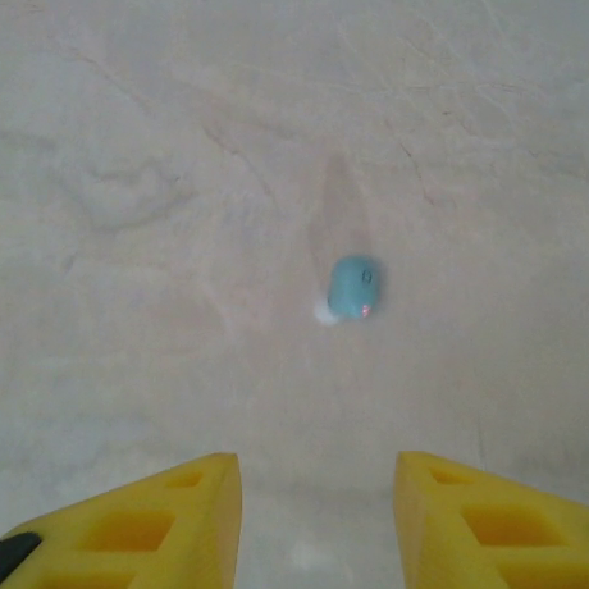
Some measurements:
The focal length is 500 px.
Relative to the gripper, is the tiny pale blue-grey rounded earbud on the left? no
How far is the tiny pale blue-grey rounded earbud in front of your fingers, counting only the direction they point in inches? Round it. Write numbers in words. three inches
